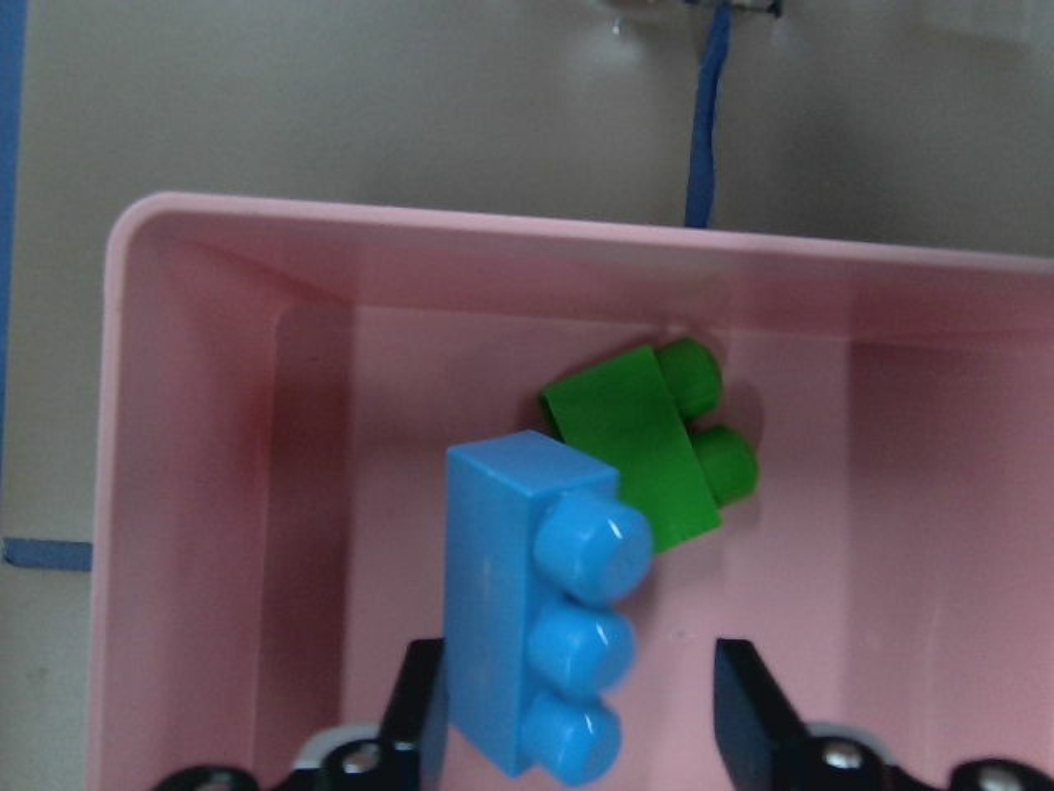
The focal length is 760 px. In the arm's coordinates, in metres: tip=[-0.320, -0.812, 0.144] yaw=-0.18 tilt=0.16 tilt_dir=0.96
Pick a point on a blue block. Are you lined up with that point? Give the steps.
Blue block: pixel (547, 547)
Where the gripper would land: (575, 638)
Offset right in the picture ≈ -0.006 m
Offset up in the picture ≈ 0.022 m
Picture right, in the arm's axes = (cos(yaw), sin(yaw)) = (cos(-0.18), sin(-0.18)) = (0.984, -0.179)
Picture up, in the arm's axes = (-sin(yaw), cos(yaw)) = (0.179, 0.984)
Move = offset right × picture right + offset up × picture up = -0.006 × (0.984, -0.179) + 0.022 × (0.179, 0.984) = (-0.002, 0.023) m
Target = tip + move = (-0.320, -0.812) + (-0.002, 0.023) = (-0.322, -0.789) m
Length of the move = √((-0.002)² + 0.023²) = 0.023 m
Lined up (within 0.02 m)? 0.023 ≥ 0.02, so no
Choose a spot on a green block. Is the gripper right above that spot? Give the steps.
Green block: pixel (620, 411)
Where the gripper would land: (575, 638)
Offset right in the picture ≈ 0.026 m
Offset up in the picture ≈ 0.058 m
Picture right, in the arm's axes = (cos(yaw), sin(yaw)) = (cos(-0.18), sin(-0.18)) = (0.984, -0.179)
Picture up, in the arm's axes = (-sin(yaw), cos(yaw)) = (0.179, 0.984)
Move = offset right × picture right + offset up × picture up = 0.026 × (0.984, -0.179) + 0.058 × (0.179, 0.984) = (0.036, 0.052) m
Target = tip + move = (-0.320, -0.812) + (0.036, 0.052) = (-0.284, -0.760) m
Length of the move = √(0.036² + 0.052²) = 0.063 m
Lined up (within 0.02 m)? 0.063 ≥ 0.02, so no
